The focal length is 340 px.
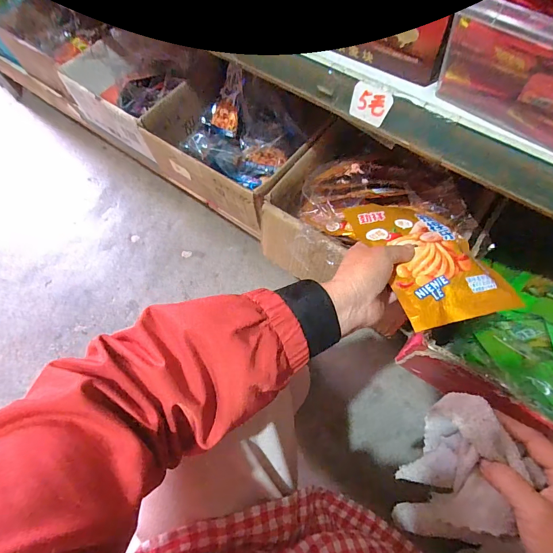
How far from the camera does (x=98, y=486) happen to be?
0.560 feet

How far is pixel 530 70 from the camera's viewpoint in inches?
10.86

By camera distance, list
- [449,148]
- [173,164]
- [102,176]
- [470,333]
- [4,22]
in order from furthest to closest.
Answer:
[102,176] > [4,22] > [173,164] > [470,333] > [449,148]

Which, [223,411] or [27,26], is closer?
[223,411]

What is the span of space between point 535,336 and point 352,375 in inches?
13.87

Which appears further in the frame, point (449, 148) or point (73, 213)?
point (73, 213)

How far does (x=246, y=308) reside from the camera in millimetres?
259

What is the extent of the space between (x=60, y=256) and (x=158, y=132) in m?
0.462

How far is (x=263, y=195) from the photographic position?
53.2cm

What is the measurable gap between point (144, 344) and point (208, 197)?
449 mm

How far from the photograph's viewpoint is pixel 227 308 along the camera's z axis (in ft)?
0.828

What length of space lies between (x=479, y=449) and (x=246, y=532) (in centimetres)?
21.7

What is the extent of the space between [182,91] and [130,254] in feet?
1.377

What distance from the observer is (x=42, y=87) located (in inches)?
33.61

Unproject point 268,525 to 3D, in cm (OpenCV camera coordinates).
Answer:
(-0.8, 23.2, 31.7)

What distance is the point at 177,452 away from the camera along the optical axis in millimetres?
247

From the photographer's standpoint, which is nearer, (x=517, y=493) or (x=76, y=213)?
(x=517, y=493)

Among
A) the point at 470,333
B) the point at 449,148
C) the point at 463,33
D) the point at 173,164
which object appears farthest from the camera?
the point at 173,164

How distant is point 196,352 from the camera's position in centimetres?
24.1

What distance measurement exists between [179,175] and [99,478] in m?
0.566

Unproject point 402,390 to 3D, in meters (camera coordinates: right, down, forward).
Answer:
(0.259, 0.233, 0.698)

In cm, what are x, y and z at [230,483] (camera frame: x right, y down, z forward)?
(-4.1, 18.4, 30.2)

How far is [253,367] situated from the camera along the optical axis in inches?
9.63
